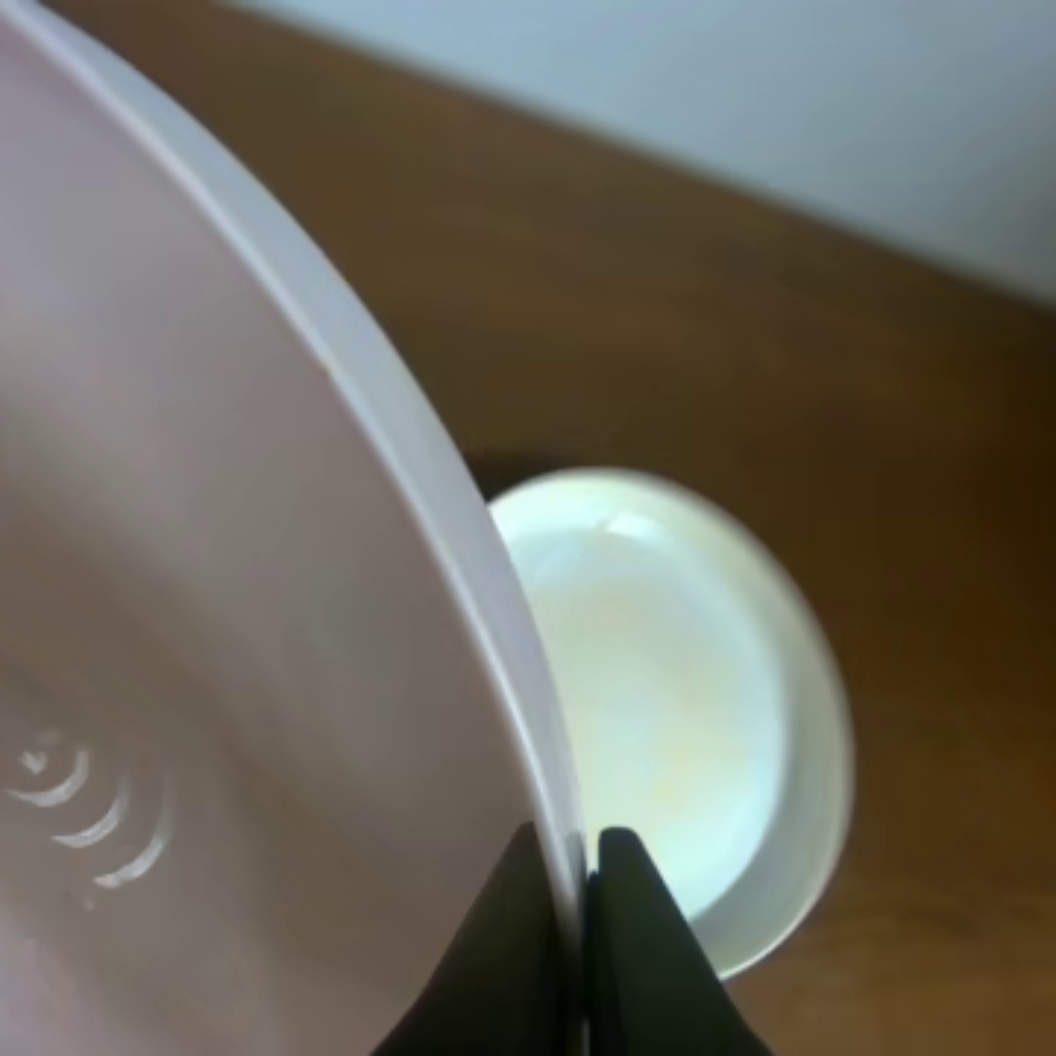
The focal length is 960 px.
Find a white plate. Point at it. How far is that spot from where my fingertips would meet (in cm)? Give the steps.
Where the fingertips would meet: pixel (570, 874), depth ≈ 9.5 cm
White plate: pixel (676, 620), depth ≈ 38.6 cm
Forward = object depth - fingertip depth = 38.6 - 9.5 = 29.1 cm
Right of the fingertips ≈ 4.2 cm
Down from the fingertips ≈ 0.4 cm
Distance = sqrt(forward^2 + right^2 + down^2) = sqrt(29.1^2 + 4.2^2 + 0.4^2) = 29.4 cm
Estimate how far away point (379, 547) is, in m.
0.11
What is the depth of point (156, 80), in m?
0.39
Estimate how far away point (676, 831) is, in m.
0.35
